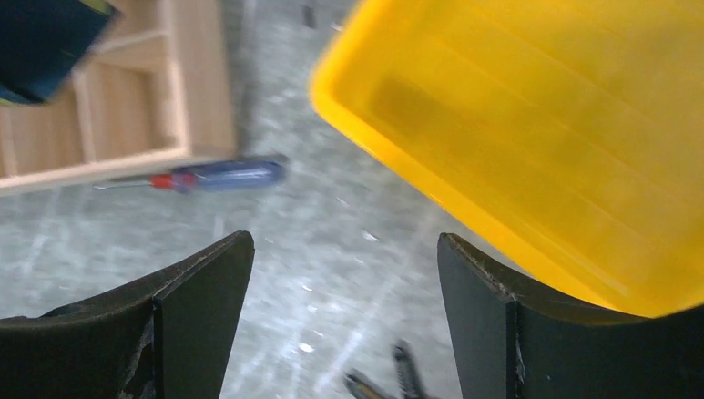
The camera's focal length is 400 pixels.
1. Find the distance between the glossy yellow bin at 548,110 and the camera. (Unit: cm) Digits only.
23.1
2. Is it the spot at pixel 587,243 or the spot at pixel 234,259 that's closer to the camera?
spot at pixel 234,259
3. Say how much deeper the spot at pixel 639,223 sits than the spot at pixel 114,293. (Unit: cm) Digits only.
13.2
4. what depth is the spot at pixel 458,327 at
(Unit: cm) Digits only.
11.7
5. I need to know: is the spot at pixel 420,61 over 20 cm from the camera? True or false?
true
